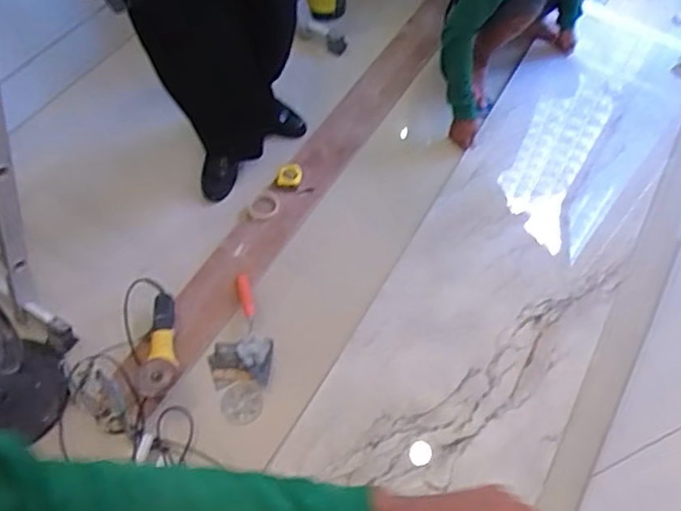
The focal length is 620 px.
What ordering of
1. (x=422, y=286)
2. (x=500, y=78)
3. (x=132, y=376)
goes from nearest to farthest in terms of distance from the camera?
(x=132, y=376) < (x=422, y=286) < (x=500, y=78)

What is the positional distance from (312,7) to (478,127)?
0.72 metres

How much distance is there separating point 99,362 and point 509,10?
1.42m

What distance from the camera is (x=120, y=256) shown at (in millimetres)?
1854

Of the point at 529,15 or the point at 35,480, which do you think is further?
the point at 529,15

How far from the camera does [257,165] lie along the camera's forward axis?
1862 millimetres

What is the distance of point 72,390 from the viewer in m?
1.56

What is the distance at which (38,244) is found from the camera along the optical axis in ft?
5.90

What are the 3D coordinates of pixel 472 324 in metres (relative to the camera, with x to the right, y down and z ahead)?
(0.354, 0.184, 1.661)

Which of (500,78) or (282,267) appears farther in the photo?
(500,78)

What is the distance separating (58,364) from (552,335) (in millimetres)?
1265

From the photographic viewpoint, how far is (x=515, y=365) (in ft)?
5.25

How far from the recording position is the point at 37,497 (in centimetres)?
38.8

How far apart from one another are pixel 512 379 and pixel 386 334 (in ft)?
1.12

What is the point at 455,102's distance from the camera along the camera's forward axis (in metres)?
1.87

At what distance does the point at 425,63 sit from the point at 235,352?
1126mm

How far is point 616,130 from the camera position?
86.86 inches

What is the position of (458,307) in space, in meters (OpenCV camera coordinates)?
(0.321, 0.143, 1.685)

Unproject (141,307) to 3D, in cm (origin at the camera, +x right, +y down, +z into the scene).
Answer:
(-52.2, 13.5, 165.2)

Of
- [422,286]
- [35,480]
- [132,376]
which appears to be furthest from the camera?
[422,286]

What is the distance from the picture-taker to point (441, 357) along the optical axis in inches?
63.23

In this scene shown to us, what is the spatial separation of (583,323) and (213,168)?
113.6 centimetres

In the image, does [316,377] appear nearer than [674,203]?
Yes
